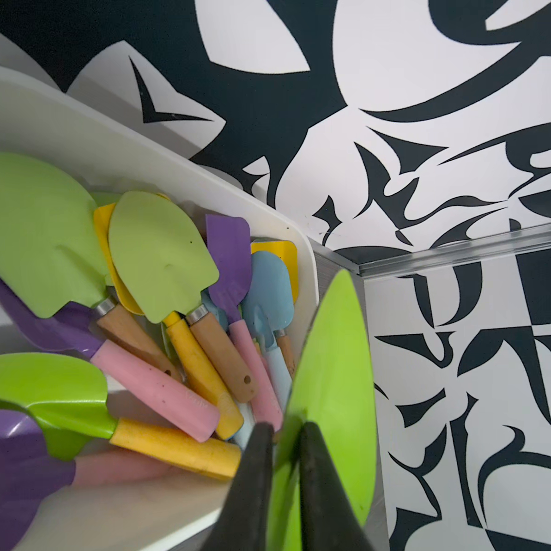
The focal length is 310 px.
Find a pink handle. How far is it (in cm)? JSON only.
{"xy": [167, 397], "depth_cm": 21.6}
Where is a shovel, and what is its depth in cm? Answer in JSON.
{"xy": [53, 387], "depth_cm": 19.2}
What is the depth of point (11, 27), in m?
0.223
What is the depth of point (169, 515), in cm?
19.9
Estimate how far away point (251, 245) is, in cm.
34.5
